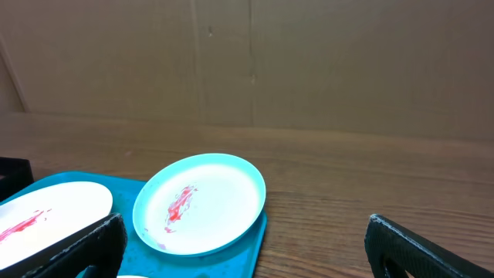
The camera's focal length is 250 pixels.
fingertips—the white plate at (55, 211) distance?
My estimate: 41.4 cm.
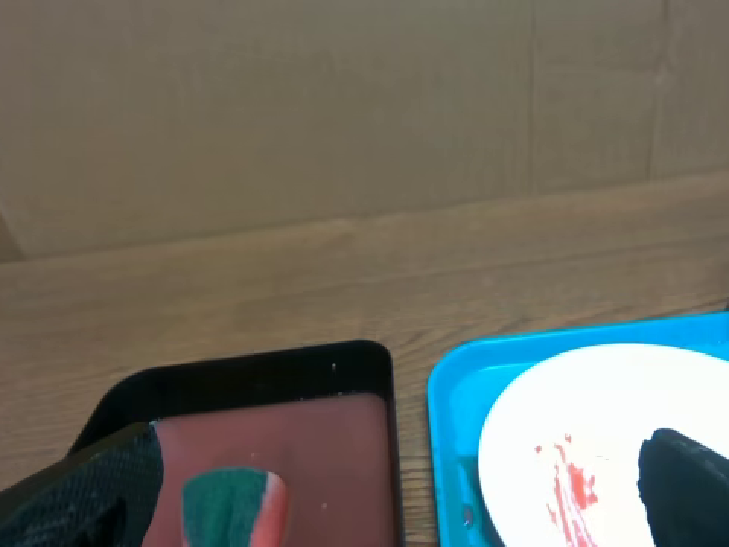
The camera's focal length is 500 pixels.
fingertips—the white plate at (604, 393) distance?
My estimate: 25.1 cm.
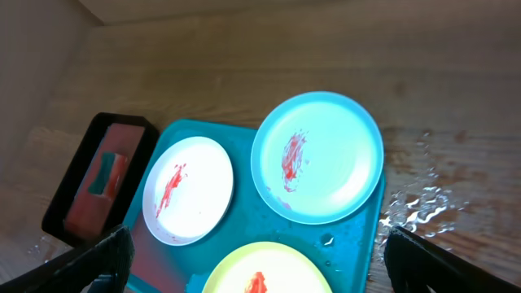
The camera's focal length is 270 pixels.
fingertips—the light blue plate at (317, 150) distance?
My estimate: 30.3 cm.
